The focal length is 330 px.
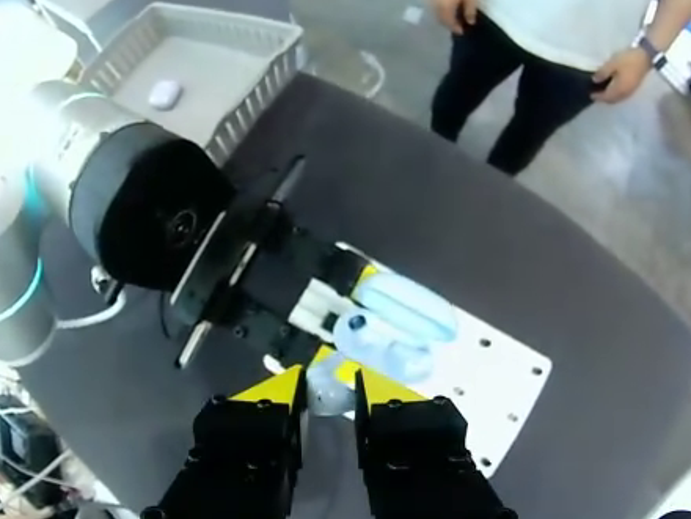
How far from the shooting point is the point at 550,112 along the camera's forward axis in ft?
1.88

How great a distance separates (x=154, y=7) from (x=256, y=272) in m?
0.51

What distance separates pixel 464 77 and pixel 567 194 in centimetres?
75.9

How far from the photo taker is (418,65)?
4.240 feet

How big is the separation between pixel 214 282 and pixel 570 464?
469 mm

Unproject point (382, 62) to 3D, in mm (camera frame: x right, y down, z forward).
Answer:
(166, -882, 1299)

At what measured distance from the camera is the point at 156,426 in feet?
1.06

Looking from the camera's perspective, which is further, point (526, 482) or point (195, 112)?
point (195, 112)

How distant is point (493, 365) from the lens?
0.33 metres

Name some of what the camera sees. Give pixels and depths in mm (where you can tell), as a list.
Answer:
- open case (399, 316): 139 mm
- grey basket (241, 41): 406 mm
- earbud (329, 384)

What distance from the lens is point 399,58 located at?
1.30 meters

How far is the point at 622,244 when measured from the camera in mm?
1061

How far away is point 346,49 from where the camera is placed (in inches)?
52.01

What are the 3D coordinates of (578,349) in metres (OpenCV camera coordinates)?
(0.293, 0.116, 0.333)

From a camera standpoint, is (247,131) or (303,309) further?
(247,131)

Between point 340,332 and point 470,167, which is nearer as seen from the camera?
point 340,332

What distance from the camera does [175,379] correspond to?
13.25 inches

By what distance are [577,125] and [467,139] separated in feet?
2.08
